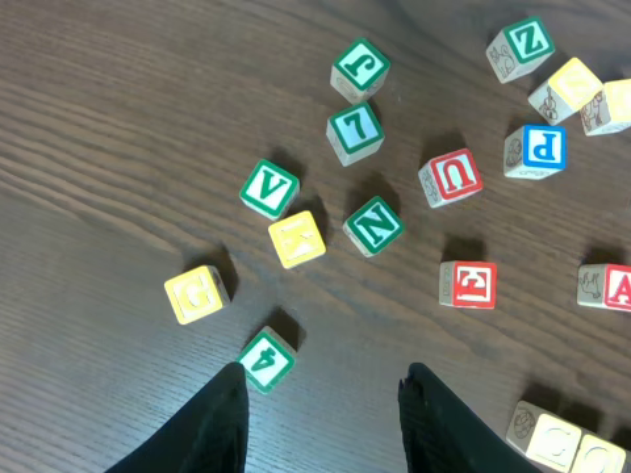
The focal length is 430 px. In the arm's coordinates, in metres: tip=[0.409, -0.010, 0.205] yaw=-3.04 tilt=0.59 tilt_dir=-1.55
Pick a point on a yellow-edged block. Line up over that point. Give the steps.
Yellow-edged block: pixel (296, 235)
Going straight down, the gripper lands at: (302, 321)
Gap right in the picture ≈ -0.006 m
Gap up in the picture ≈ 0.057 m
Picture right, in the arm's axes = (cos(yaw), sin(yaw)) = (cos(-3.04), sin(-3.04)) = (-0.995, -0.101)
Picture up, in the arm's axes = (-sin(yaw), cos(yaw)) = (0.101, -0.995)
Move = gap right × picture right + gap up × picture up = -0.006 × (-0.995, -0.101) + 0.057 × (0.101, -0.995) = (0.012, -0.056) m
New position = tip + move = (0.409, -0.010) + (0.012, -0.056) = (0.421, -0.066) m
Length of the move = √(0.012² + (-0.056)²) = 0.057 m
Lined up already (within 0.02 m)? 0.057 ≥ 0.02, so no
